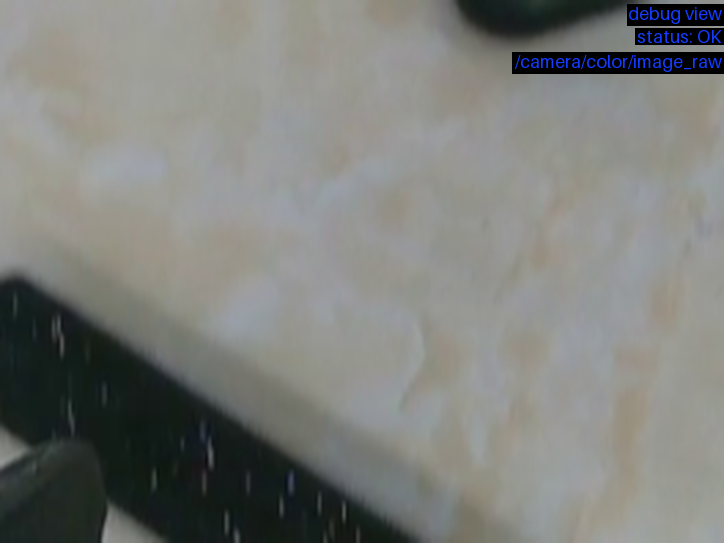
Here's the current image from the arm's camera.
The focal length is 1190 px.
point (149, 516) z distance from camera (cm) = 31
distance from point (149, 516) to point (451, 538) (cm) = 8
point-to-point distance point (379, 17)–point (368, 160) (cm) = 4
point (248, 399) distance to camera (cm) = 34
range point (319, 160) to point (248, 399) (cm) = 7
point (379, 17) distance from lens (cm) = 35
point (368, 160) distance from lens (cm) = 35
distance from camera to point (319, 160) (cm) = 35
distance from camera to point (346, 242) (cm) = 34
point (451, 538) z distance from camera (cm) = 33
